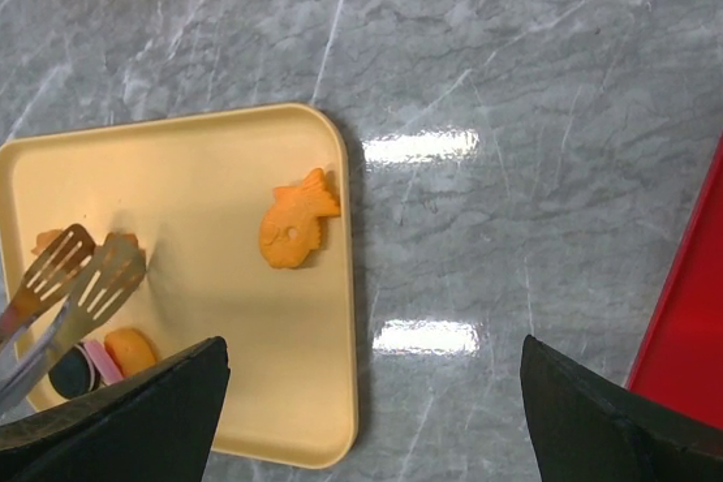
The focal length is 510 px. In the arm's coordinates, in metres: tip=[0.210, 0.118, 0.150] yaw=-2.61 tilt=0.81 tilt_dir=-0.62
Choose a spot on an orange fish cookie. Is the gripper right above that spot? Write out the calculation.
Orange fish cookie: pixel (291, 227)
Spot straight below the gripper: (483, 288)
Offset right in the image ≈ -0.108 m
Offset up in the image ≈ 0.032 m
Image right, in the arm's axes = (cos(yaw), sin(yaw)) = (cos(-2.61), sin(-2.61)) = (-0.862, -0.507)
Image up, in the arm's axes = (-sin(yaw), cos(yaw)) = (0.507, -0.862)
Move = offset right × image right + offset up × image up = -0.108 × (-0.862, -0.507) + 0.032 × (0.507, -0.862) = (0.109, 0.027) m
Target = tip + move = (0.210, 0.118) + (0.109, 0.027) = (0.319, 0.145) m
Length of the move = √(0.109² + 0.027²) = 0.112 m
Lined up (within 0.02 m)? 0.112 ≥ 0.02, so no
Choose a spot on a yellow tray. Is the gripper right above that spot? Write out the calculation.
Yellow tray: pixel (186, 184)
Spot straight below the gripper: (483, 288)
Offset right in the image ≈ -0.198 m
Offset up in the image ≈ 0.058 m
Image right, in the arm's axes = (cos(yaw), sin(yaw)) = (cos(-2.61), sin(-2.61)) = (-0.862, -0.507)
Image up, in the arm's axes = (-sin(yaw), cos(yaw)) = (0.507, -0.862)
Move = offset right × image right + offset up × image up = -0.198 × (-0.862, -0.507) + 0.058 × (0.507, -0.862) = (0.200, 0.050) m
Target = tip + move = (0.210, 0.118) + (0.200, 0.050) = (0.410, 0.168) m
Length of the move = √(0.200² + 0.050²) = 0.206 m
Lined up (within 0.02 m)? 0.206 ≥ 0.02, so no
